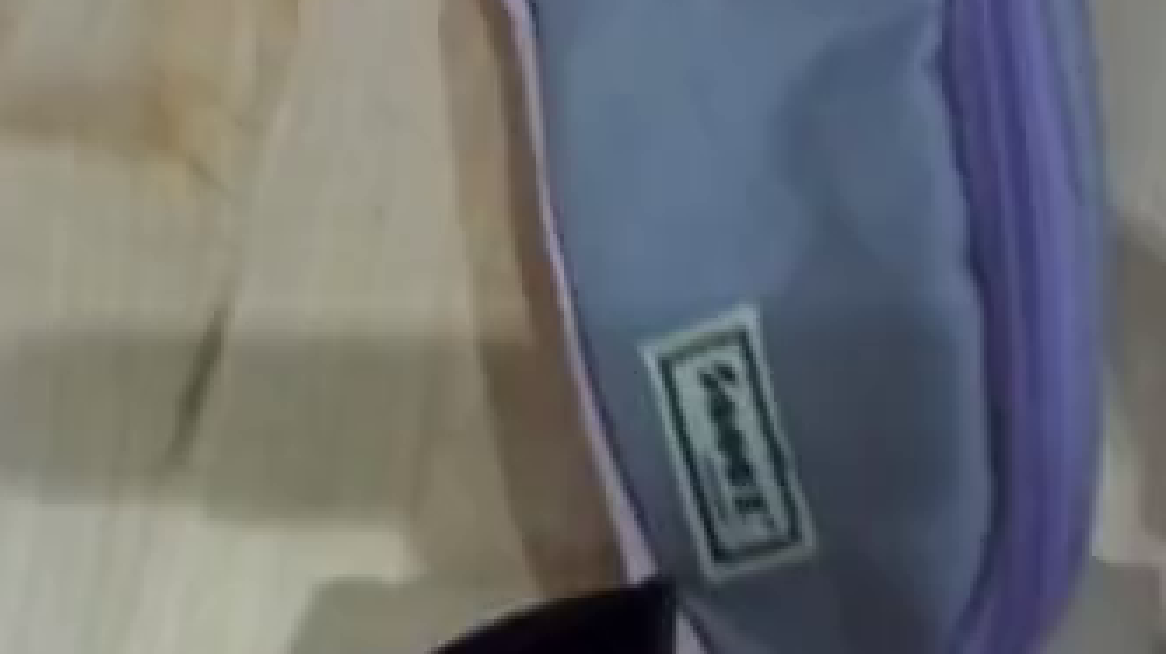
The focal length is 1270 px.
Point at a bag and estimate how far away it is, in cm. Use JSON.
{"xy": [810, 64], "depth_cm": 18.5}
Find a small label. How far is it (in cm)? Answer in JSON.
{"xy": [733, 470], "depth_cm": 20.4}
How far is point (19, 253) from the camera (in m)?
0.23
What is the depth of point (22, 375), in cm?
22.6
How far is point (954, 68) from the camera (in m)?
0.17
